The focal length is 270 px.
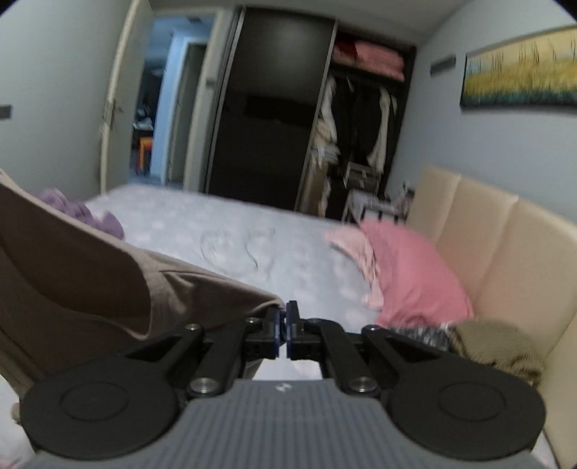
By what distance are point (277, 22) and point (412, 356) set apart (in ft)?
9.74

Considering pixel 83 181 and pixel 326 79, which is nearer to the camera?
pixel 83 181

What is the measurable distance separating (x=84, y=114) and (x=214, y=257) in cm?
184.9

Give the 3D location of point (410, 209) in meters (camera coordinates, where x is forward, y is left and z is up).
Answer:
(1.801, -0.915, 0.241)

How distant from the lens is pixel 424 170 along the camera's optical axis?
168.5cm

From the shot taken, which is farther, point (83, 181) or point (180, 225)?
point (83, 181)

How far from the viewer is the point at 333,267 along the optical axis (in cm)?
115.8

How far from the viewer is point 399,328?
0.65 metres

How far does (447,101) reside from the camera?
5.018 ft

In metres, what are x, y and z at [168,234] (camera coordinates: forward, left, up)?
(1.105, 0.501, 0.037)

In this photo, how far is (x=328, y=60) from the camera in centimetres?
219.8

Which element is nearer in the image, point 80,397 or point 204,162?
point 80,397

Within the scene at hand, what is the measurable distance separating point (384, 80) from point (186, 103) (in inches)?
117.63

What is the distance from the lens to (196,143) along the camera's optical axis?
2.53 metres

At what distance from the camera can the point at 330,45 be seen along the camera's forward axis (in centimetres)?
212.6

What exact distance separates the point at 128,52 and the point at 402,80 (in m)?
2.75

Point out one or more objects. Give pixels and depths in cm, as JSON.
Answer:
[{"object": "purple cloth", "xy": [83, 213], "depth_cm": 73.7}, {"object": "olive knit", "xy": [498, 346], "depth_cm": 49.2}]

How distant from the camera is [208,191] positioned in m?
2.75
